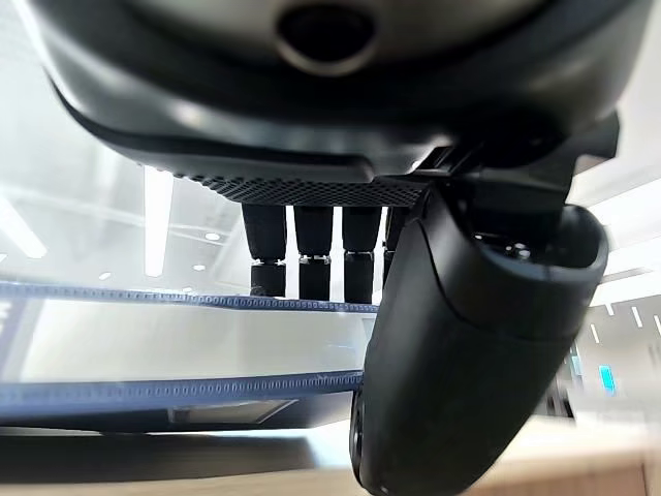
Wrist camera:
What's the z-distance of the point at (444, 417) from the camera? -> About 67 millimetres from the camera.
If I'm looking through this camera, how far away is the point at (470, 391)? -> Looks like 62 millimetres.
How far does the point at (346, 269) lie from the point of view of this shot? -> Depth: 157 millimetres.
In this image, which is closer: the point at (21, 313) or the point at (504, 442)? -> The point at (504, 442) is closer to the camera.
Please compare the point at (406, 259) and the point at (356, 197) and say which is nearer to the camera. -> The point at (406, 259) is closer to the camera.
